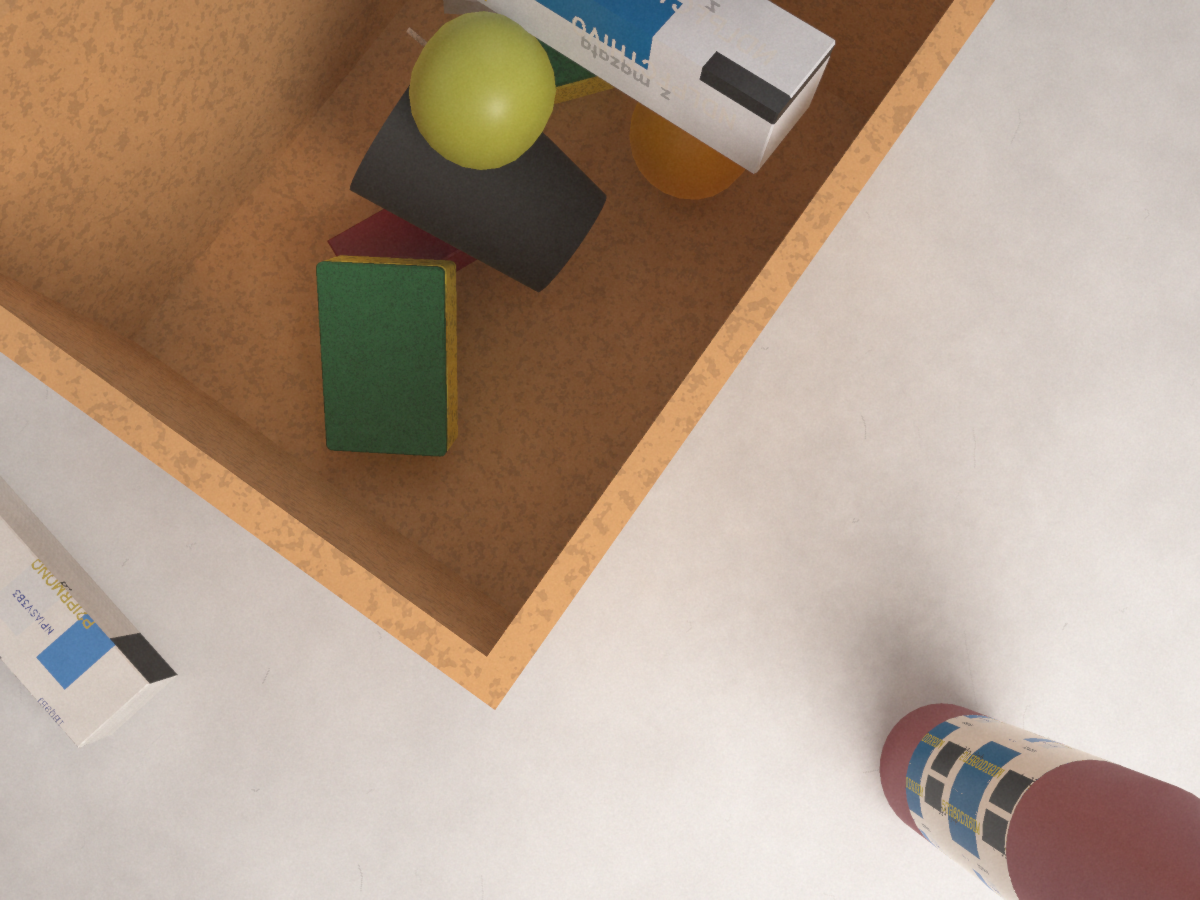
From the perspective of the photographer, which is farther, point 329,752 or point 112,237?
point 329,752

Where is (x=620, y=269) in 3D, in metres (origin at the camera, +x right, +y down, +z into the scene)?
(0.012, -0.109, 0.554)

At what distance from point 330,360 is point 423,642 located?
22.5 cm

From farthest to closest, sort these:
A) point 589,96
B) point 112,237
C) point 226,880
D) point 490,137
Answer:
1. point 589,96
2. point 226,880
3. point 112,237
4. point 490,137

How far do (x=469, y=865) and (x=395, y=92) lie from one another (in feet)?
1.50

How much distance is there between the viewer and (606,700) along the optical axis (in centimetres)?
52.7

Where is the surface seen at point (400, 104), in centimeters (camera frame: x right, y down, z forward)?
(-9.2, -16.0, 42.4)

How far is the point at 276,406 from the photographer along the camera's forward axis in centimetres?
53.4

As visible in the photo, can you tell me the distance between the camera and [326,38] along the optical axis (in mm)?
516

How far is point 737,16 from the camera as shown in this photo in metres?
0.35

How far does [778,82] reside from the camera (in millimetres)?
345

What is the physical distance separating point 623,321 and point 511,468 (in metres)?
0.11

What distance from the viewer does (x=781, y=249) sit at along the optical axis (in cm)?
33.3

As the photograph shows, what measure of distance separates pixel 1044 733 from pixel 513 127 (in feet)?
1.47

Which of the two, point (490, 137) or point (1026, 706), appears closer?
point (490, 137)

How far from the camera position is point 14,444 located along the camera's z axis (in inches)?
20.77

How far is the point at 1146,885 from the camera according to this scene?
31.6cm

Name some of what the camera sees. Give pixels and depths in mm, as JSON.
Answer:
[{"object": "cup", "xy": [486, 206], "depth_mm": 451}]
